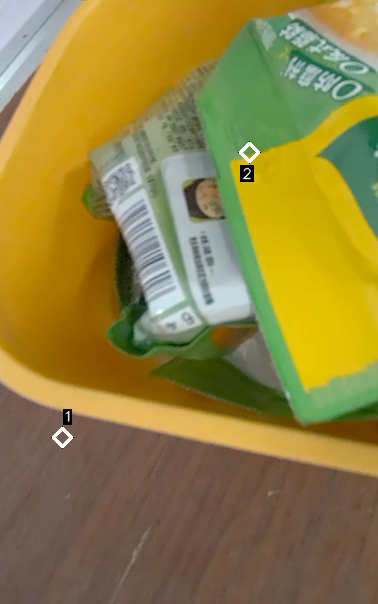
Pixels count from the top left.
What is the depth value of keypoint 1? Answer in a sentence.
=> From where the picture was taken, keypoint 1 is about 8.2 inches away.
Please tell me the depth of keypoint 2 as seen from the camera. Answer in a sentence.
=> Looking through the camera, keypoint 2 is about 4.2 inches away.
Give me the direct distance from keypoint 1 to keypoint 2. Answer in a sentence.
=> As the crow flies, keypoint 1 to keypoint 2 is 5.6 inches.
